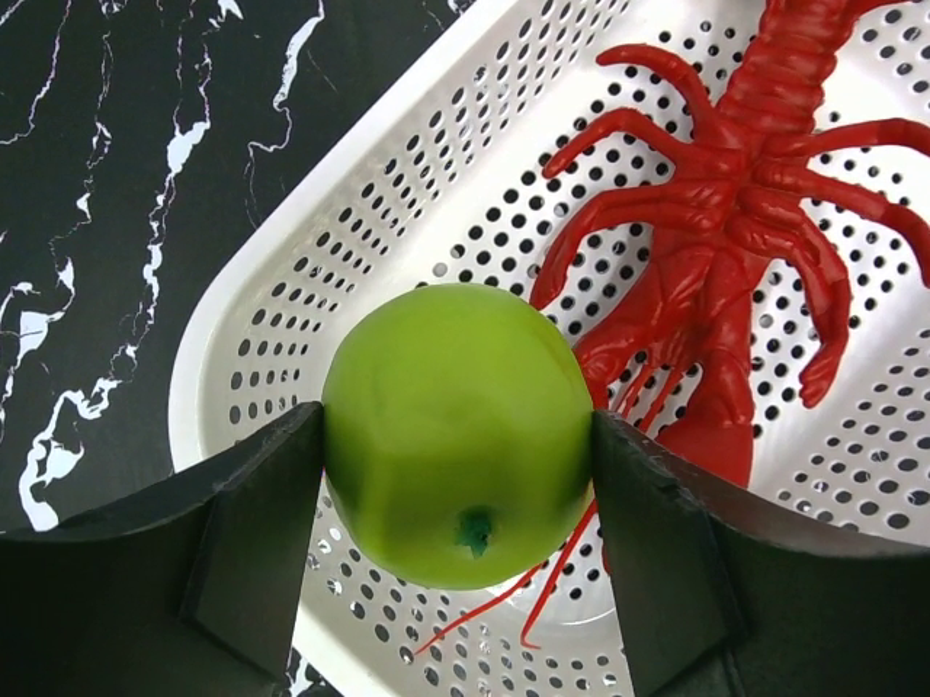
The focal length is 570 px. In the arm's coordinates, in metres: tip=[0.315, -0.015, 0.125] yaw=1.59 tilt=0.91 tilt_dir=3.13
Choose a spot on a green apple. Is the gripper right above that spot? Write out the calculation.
Green apple: pixel (458, 433)
Spot straight below the gripper: (459, 427)
Gap right in the image ≈ -0.001 m
Gap up in the image ≈ 0.002 m
Image right, in the arm's axes = (cos(yaw), sin(yaw)) = (cos(1.59), sin(1.59)) = (-0.019, 1.000)
Image up, in the arm's axes = (-sin(yaw), cos(yaw)) = (-1.000, -0.019)
Move = gap right × image right + gap up × image up = -0.001 × (-0.019, 1.000) + 0.002 × (-1.000, -0.019) = (-0.002, -0.001) m
Target = tip + move = (0.315, -0.015) + (-0.002, -0.001) = (0.313, -0.016) m
Length of the move = √((-0.002)² + (-0.001)²) = 0.002 m
Lined up (within 0.02 m)? 0.002 < 0.02, so yes
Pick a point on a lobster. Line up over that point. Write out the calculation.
Lobster: pixel (727, 218)
Spot straight below the gripper: (459, 427)
Gap right in the image ≈ 0.110 m
Gap up in the image ≈ 0.079 m
Image right, in the arm's axes = (cos(yaw), sin(yaw)) = (cos(1.59), sin(1.59)) = (-0.019, 1.000)
Image up, in the arm's axes = (-sin(yaw), cos(yaw)) = (-1.000, -0.019)
Move = gap right × image right + gap up × image up = 0.110 × (-0.019, 1.000) + 0.079 × (-1.000, -0.019) = (-0.081, 0.108) m
Target = tip + move = (0.315, -0.015) + (-0.081, 0.108) = (0.234, 0.093) m
Length of the move = √((-0.081)² + 0.108²) = 0.135 m
Lined up to begin with (within 0.02 m)? 0.135 ≥ 0.02, so no
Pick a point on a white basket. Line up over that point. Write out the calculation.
White basket: pixel (436, 174)
Spot straight below the gripper: (459, 427)
Gap right in the image ≈ -0.007 m
Gap up in the image ≈ 0.097 m
Image right, in the arm's axes = (cos(yaw), sin(yaw)) = (cos(1.59), sin(1.59)) = (-0.019, 1.000)
Image up, in the arm's axes = (-sin(yaw), cos(yaw)) = (-1.000, -0.019)
Move = gap right × image right + gap up × image up = -0.007 × (-0.019, 1.000) + 0.097 × (-1.000, -0.019) = (-0.097, -0.009) m
Target = tip + move = (0.315, -0.015) + (-0.097, -0.009) = (0.218, -0.024) m
Length of the move = √((-0.097)² + (-0.009)²) = 0.097 m
Lined up to begin with (within 0.02 m)? 0.097 ≥ 0.02, so no
